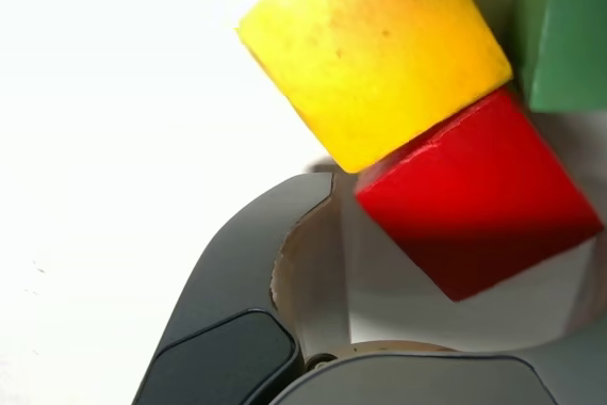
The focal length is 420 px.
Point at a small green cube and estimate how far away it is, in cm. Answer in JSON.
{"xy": [603, 32], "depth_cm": 7.0}
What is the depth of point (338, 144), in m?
0.09
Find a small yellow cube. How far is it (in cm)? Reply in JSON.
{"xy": [375, 53], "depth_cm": 8.4}
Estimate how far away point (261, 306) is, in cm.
7.5
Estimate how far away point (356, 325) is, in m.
0.17
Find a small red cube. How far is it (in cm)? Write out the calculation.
Position in the image: (473, 208)
Edge pixels: (407, 254), (554, 153)
Span in the image = √((554 - 407)² + (254 - 153)²) = 178 px
Actual span ≈ 4.1 cm
Distance from the camera = focal length · actual span / span in the image = 420 · 4.1 / 178 = 9.7 cm
